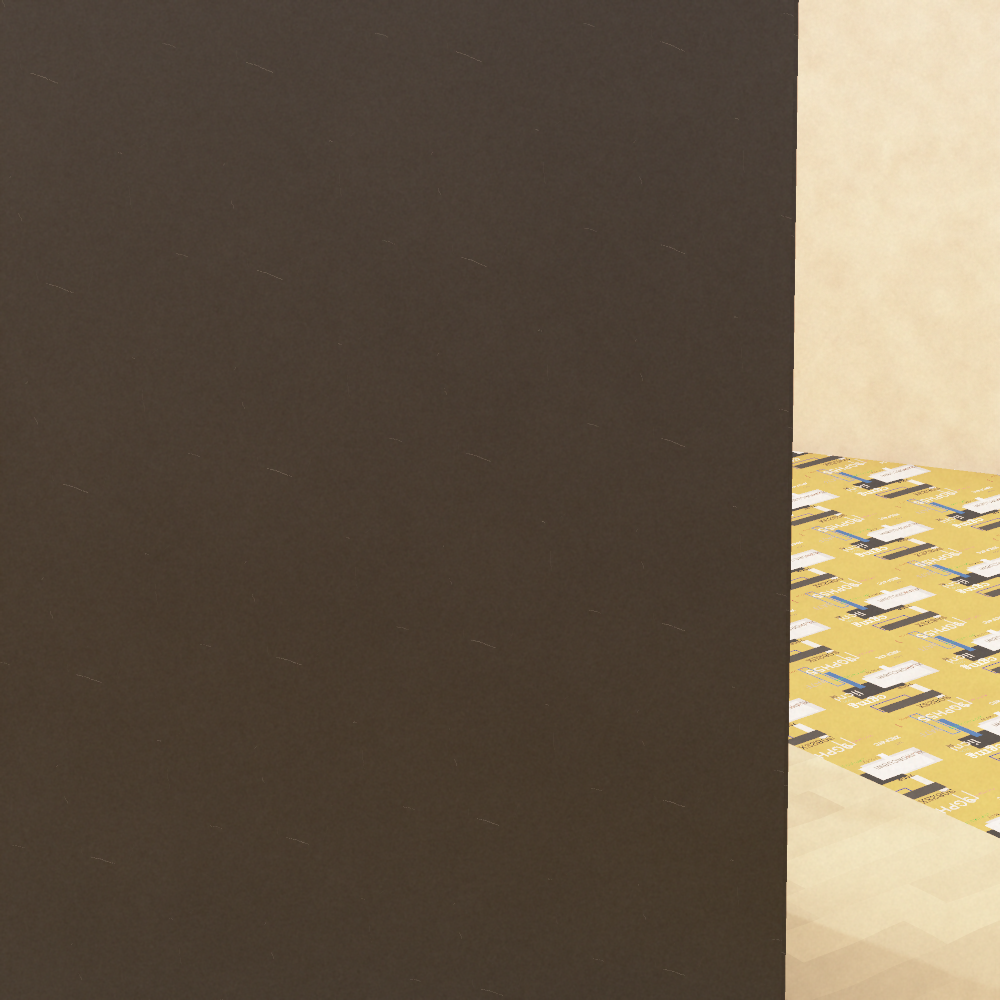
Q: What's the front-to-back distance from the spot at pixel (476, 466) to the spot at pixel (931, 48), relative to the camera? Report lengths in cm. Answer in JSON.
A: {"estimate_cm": 287.2}
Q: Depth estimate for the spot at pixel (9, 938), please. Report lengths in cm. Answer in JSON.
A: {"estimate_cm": 106.3}
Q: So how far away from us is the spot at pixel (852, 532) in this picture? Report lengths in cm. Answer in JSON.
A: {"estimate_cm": 382.0}
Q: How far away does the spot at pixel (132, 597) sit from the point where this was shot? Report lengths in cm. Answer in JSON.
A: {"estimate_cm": 102.9}
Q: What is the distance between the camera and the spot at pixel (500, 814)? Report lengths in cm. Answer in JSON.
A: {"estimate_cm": 108.7}
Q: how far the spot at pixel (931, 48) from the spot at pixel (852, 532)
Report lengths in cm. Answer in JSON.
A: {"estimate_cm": 72.7}
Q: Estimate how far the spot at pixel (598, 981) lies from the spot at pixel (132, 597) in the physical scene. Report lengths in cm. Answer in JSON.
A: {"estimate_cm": 26.2}
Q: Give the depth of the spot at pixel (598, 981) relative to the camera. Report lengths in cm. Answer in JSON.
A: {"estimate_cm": 111.9}
